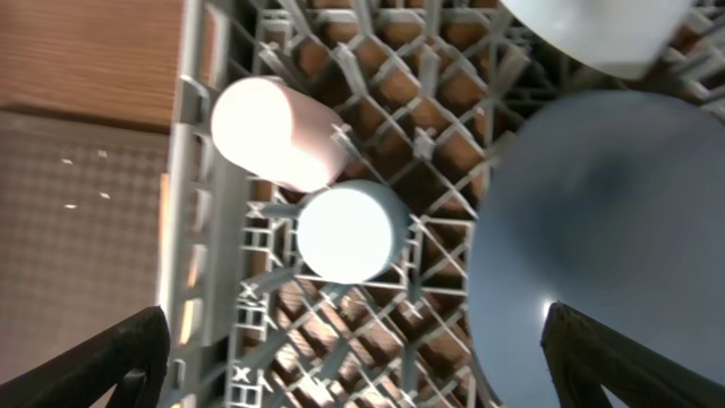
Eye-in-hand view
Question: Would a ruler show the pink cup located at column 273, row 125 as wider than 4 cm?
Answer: yes

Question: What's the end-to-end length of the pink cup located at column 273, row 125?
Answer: 10.3 cm

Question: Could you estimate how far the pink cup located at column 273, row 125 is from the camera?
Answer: 22.5 cm

